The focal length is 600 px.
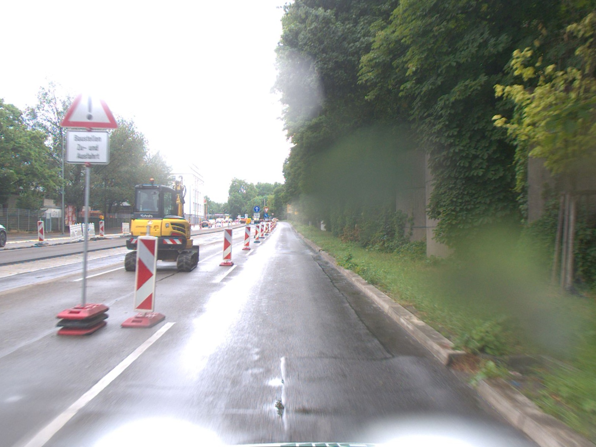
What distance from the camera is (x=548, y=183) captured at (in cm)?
1347

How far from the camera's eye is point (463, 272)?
47.0 ft

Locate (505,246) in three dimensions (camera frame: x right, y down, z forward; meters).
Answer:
(5.75, 0.59, 16.67)

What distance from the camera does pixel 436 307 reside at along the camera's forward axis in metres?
9.15

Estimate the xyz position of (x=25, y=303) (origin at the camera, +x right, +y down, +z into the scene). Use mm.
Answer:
(-4955, 1388, 10917)

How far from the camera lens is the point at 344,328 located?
878 centimetres

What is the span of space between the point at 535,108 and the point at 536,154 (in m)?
1.48

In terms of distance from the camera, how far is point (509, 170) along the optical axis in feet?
52.7

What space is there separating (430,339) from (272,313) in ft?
11.0

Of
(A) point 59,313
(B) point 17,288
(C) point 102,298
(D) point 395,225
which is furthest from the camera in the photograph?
(D) point 395,225

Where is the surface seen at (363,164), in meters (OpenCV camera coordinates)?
(4.18, -3.59, 38.45)

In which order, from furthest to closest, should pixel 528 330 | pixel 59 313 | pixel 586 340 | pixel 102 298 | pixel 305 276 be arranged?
pixel 305 276
pixel 102 298
pixel 59 313
pixel 528 330
pixel 586 340

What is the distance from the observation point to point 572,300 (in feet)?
30.3

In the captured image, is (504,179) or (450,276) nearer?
(450,276)

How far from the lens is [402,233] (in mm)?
24863

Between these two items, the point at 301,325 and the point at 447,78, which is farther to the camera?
the point at 447,78

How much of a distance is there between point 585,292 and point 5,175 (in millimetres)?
53609

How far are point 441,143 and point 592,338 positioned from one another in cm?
1093

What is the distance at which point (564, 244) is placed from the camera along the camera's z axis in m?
13.0

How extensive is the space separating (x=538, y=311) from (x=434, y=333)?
142 centimetres

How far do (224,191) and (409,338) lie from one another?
14.2 m

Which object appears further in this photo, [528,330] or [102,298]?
[102,298]

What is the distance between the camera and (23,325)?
8.68 m
